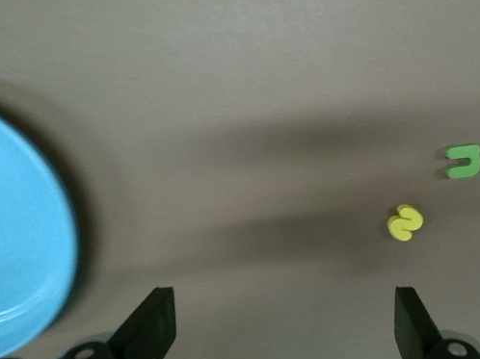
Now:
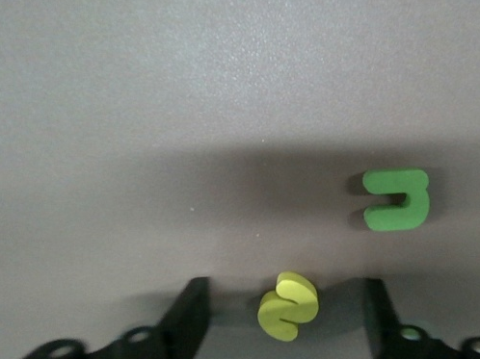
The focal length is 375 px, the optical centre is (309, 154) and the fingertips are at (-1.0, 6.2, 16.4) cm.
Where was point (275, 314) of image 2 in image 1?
[398, 226]
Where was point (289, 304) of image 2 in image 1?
[406, 220]
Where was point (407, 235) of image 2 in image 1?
[468, 180]
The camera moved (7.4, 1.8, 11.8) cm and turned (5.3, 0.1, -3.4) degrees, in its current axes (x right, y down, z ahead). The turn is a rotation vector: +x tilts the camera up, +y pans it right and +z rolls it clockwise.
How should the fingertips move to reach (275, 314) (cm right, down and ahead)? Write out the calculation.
Match in image 1: (398, 226)
Lens distortion: small
With the camera's turn undone = (398, 226) rotated by (-5.3, -0.1, 3.4) degrees = (394, 268)
Shift in x = 394 - 275 = 119 px
Pixels from centre = 394 - 309 = 85 px
Depth = (focal length * move right - pixels from centre * move ahead) / shift = (375 * 7.4 - 85 * 11.8) / 119 = (2775 - 1003) / 119 = 1772 / 119 = 14.9 cm
Right of the camera = (x - centre x) * depth / focal length = (275 - 309) * 14.9 / 375 = -1.4 cm
Down from the camera = (y - centre y) * depth / focal length = (314 - 154) * 14.9 / 375 = 6.4 cm
From the fingertips = (right, down, depth) - fingertips = (-1.4, 6.4, 14.9) - (-1.0, 6.2, 16.4) = (-0.4, 0.2, -1.5) cm
Would the fingertips close on that exact spot? yes
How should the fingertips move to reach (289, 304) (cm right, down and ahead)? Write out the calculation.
Match in image 1: (406, 220)
Lens distortion: small
With the camera's turn undone = (406, 220) rotated by (-5.3, -0.1, 3.4) degrees = (402, 262)
Shift in x = 402 - 289 = 113 px
Pixels from centre = 402 - 309 = 93 px
Depth = (focal length * move right - pixels from centre * move ahead) / shift = (375 * 7.4 - 93 * 11.8) / 113 = (2775 - 1097.4) / 113 = 1677.6 / 113 = 14.8 cm
Right of the camera = (x - centre x) * depth / focal length = (289 - 309) * 14.8 / 375 = -0.8 cm
Down from the camera = (y - centre y) * depth / focal length = (304 - 154) * 14.8 / 375 = 5.9 cm
From the fingertips = (right, down, depth) - fingertips = (-0.8, 5.9, 14.8) - (-1.0, 6.2, 16.4) = (0.2, -0.3, -1.6) cm
Would the fingertips close on that exact spot? yes
